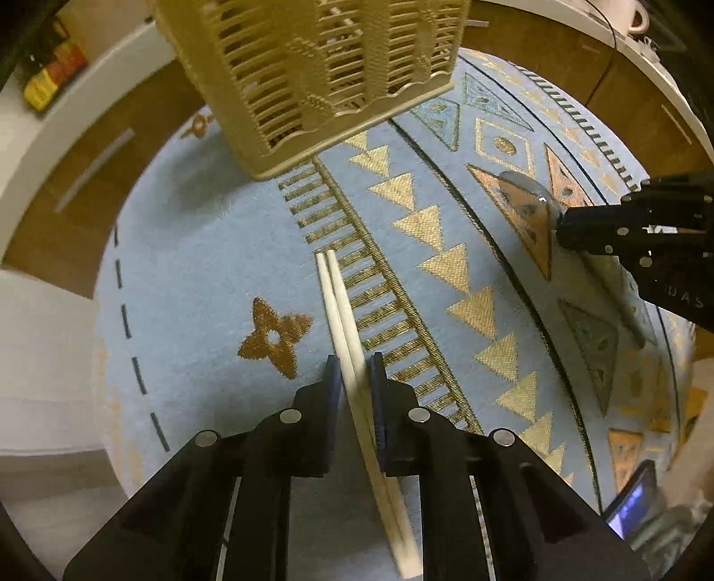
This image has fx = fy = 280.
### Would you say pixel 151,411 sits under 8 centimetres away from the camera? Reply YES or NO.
NO

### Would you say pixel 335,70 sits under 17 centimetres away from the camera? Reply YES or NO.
YES

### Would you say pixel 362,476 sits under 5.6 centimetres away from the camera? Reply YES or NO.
NO

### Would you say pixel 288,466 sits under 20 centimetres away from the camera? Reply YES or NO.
YES

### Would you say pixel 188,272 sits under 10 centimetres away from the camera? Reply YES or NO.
NO

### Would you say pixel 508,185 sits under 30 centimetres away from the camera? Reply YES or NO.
YES

